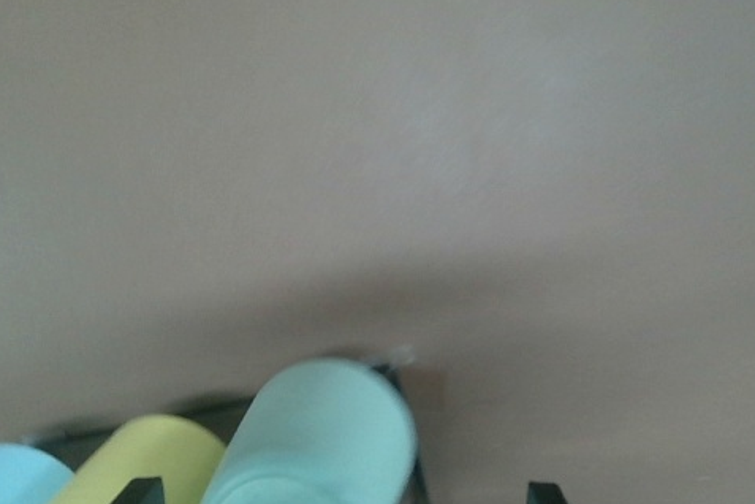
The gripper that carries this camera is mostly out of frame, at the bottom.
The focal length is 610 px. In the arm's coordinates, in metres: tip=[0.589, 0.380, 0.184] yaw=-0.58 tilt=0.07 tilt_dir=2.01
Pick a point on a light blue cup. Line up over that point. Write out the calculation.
Light blue cup: at (306, 488)
Going straight down, the gripper lands at: (378, 394)
Gap right in the picture ≈ -0.020 m
Gap up in the picture ≈ -0.014 m
Picture right, in the arm's axes = (cos(yaw), sin(yaw)) = (cos(-0.58), sin(-0.58)) = (0.836, -0.548)
Picture up, in the arm's axes = (-sin(yaw), cos(yaw)) = (0.548, 0.836)
Move = gap right × picture right + gap up × picture up = -0.020 × (0.836, -0.548) + (-0.014) × (0.548, 0.836) = (-0.024, -0.001) m
Goal = tip + move = (0.589, 0.380) + (-0.024, -0.001) = (0.565, 0.379) m
Length of the move = √((-0.024)² + (-0.001)²) = 0.024 m
Already lined up (within 0.02 m)? 0.024 ≥ 0.02, so no
